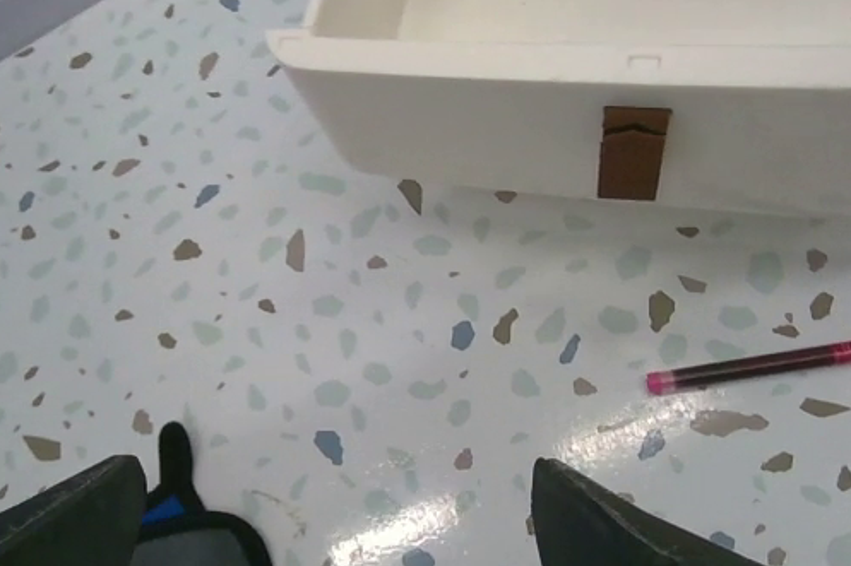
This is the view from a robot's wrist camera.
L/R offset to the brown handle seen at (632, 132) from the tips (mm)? 92 mm right
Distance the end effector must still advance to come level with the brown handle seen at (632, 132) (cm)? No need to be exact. 11 cm
